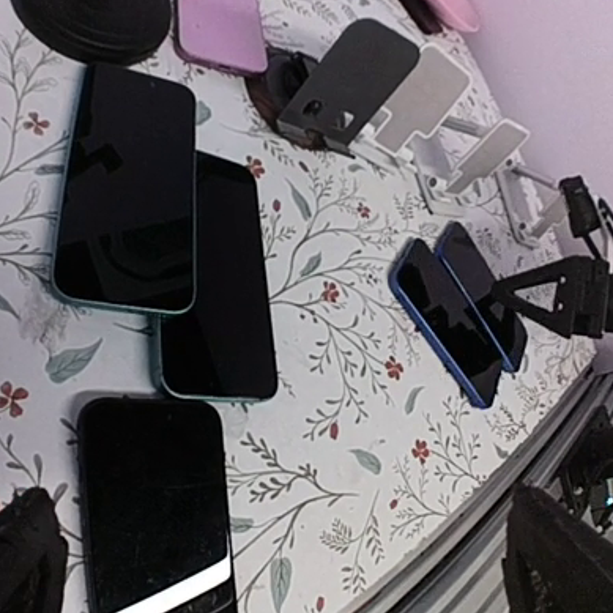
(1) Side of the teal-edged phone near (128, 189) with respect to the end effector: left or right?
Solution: Left, judging by the image.
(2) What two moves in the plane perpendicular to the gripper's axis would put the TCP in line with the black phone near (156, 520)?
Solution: It's 0.056 m to the left and 0.111 m down.
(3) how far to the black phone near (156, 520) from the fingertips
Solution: That's about 0.147 m.
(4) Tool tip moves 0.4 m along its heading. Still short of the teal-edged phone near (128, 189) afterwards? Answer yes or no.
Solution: no
